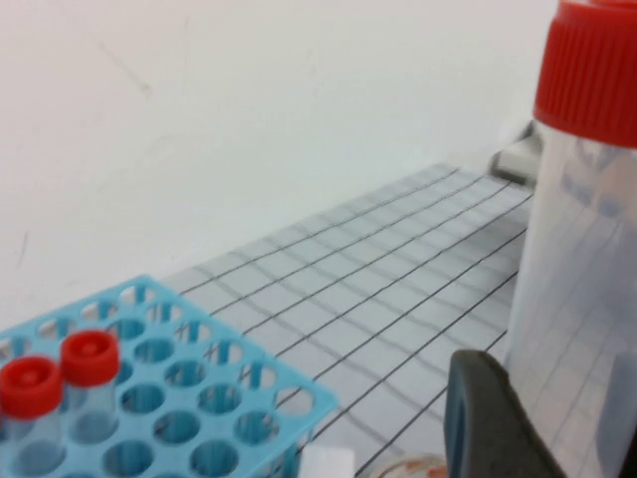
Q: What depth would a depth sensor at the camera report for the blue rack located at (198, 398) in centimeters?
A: 36.4
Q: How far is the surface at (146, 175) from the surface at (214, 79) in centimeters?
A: 10.3
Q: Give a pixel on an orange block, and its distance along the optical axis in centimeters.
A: orange block not visible
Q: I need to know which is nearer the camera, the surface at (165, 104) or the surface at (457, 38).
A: surface at (165, 104)
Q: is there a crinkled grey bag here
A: no
